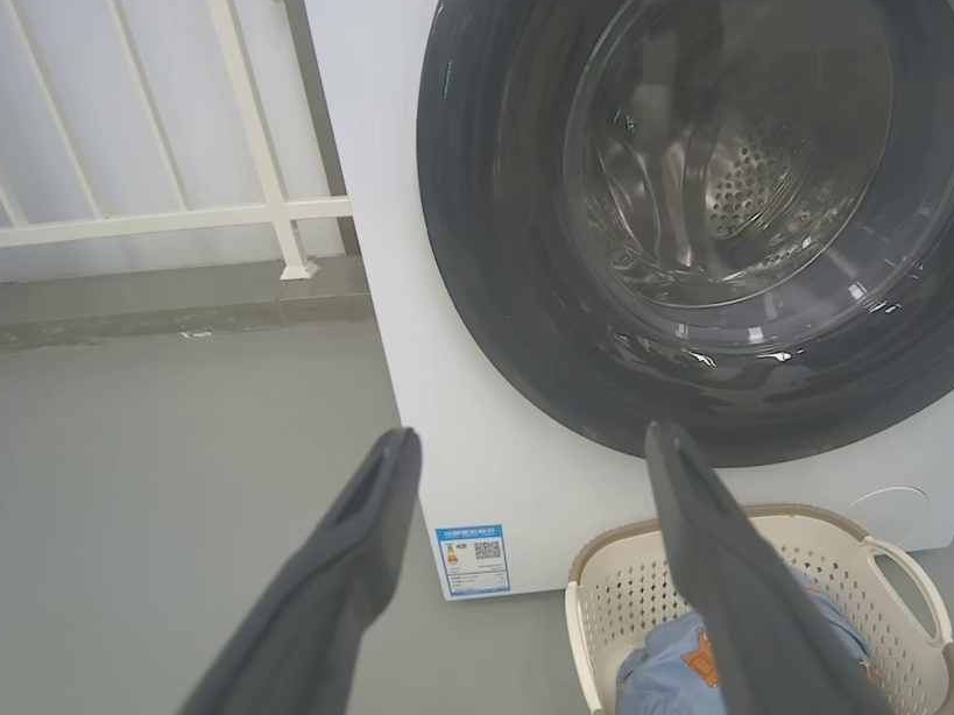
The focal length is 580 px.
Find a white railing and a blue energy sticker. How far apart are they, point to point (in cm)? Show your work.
White railing: at (277, 210), depth ≈ 119.0 cm
Blue energy sticker: at (474, 559), depth ≈ 58.9 cm
Offset in the image plane ≈ 67.9 cm
Depth offset = 119.0 − 58.9 = 60.1 cm
Total distance = √(offset in the image plane² + depth offset²) = √(67.9² + 60.1²) = 90.7 cm
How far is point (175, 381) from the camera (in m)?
1.073
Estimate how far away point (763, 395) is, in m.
0.476
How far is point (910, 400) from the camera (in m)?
0.471
